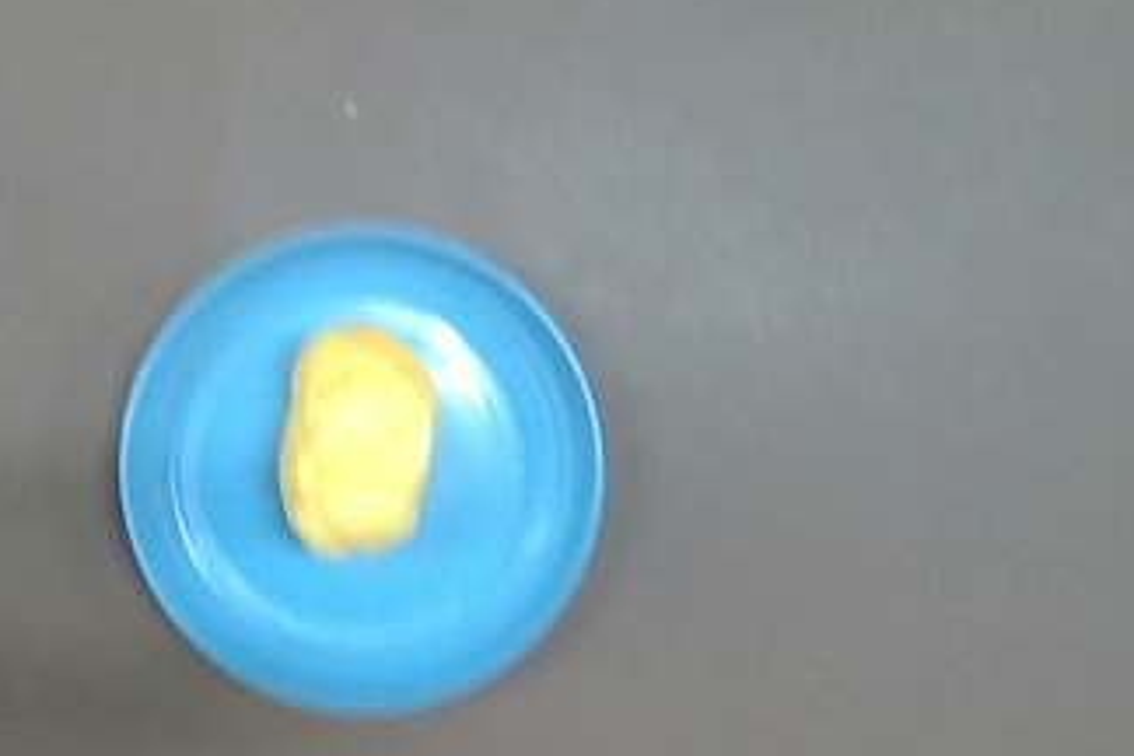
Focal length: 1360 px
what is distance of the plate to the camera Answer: 22.4 in.
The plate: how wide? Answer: 7.7 in.
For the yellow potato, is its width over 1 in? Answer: Yes.
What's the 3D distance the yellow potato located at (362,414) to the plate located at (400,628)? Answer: 4.1 in.
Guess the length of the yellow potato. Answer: 3.5 in.
